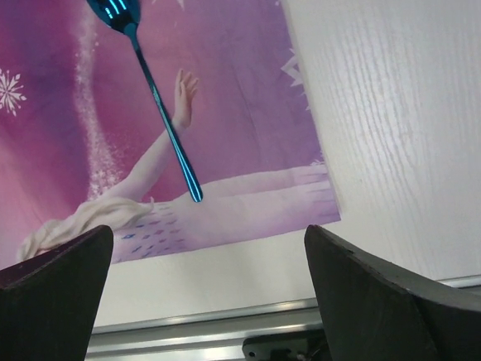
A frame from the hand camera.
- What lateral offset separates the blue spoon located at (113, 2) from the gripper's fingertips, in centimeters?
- left 7.2 centimeters
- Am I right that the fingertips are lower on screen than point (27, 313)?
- no
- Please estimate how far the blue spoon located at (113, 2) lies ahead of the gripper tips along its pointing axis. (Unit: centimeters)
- approx. 17.8 centimeters
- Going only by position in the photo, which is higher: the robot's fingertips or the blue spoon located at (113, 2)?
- the blue spoon located at (113, 2)
